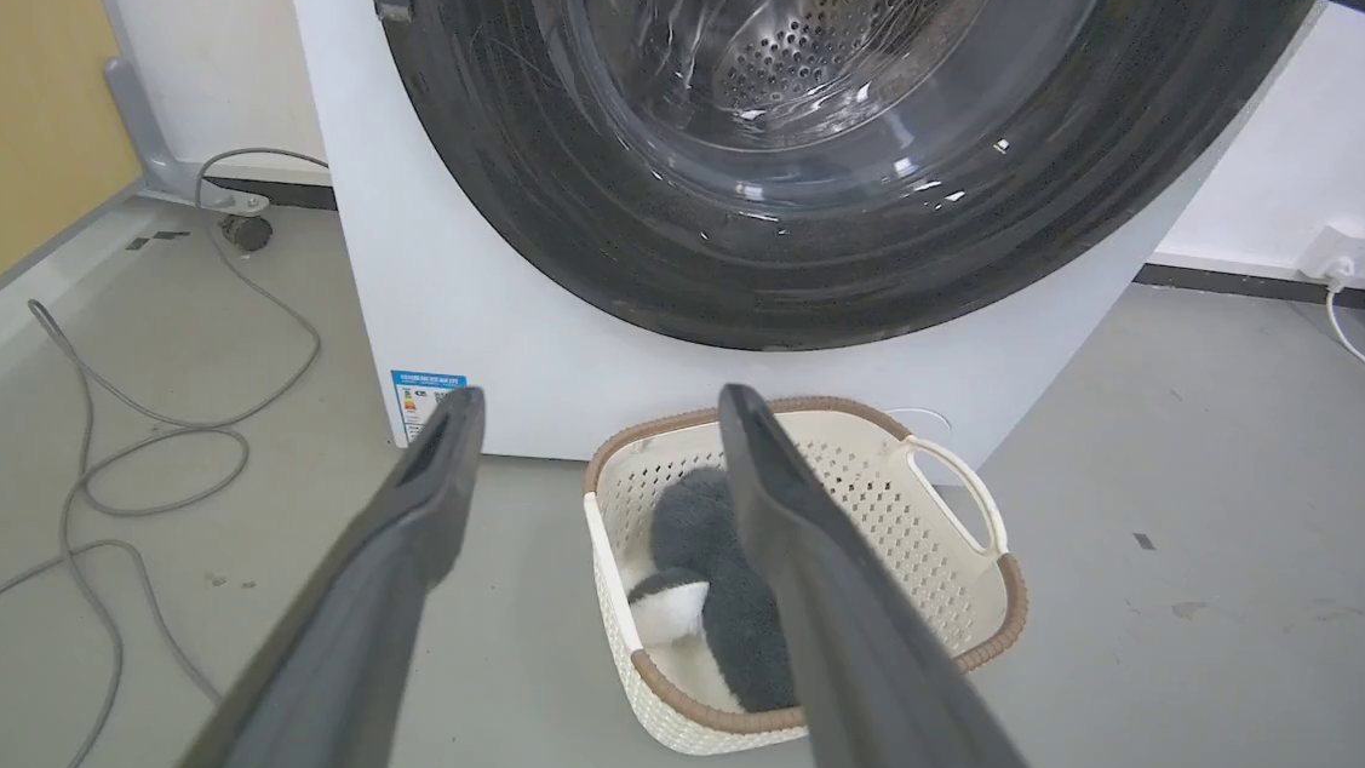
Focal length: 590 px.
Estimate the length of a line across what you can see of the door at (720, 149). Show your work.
Actual size ≈ 46.1 cm
Opposite edges: (435, 149), (1208, 149)
Size in the image = 1208 - 435 = 773 px
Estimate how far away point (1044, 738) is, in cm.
47.8
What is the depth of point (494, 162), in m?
0.37
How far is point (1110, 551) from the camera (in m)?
0.62
